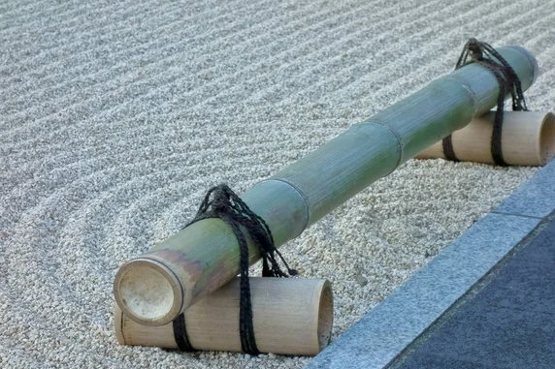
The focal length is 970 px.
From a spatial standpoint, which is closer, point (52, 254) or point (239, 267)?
point (239, 267)

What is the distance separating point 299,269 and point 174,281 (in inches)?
37.3

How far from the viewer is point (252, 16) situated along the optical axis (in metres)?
6.62

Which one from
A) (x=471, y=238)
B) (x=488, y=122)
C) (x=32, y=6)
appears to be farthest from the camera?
(x=32, y=6)

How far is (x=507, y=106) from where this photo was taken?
5032mm

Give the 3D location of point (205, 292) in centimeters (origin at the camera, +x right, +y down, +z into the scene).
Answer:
(-20, 30, 273)

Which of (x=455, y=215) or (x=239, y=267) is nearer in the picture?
(x=239, y=267)

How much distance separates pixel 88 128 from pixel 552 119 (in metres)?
2.24

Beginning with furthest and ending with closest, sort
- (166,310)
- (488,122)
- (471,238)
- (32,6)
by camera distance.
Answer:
(32,6) > (488,122) > (471,238) > (166,310)

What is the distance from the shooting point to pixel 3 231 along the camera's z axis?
3836 millimetres

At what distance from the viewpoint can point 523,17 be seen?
21.9 ft

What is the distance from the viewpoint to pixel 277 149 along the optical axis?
4.60 metres

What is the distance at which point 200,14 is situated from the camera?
6.66m

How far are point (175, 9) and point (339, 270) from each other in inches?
148

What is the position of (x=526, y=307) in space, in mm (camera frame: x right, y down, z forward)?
(748, 370, 2919)

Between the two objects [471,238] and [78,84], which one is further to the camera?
[78,84]

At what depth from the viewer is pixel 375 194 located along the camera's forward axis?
4106mm

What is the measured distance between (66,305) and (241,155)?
1480 mm

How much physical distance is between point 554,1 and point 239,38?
2.47m

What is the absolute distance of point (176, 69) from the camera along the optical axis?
5680mm

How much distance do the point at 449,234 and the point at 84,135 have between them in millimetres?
1984

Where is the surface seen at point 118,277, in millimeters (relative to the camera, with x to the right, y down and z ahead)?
(-441, 259, 2695)

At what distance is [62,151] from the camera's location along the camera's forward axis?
15.1ft
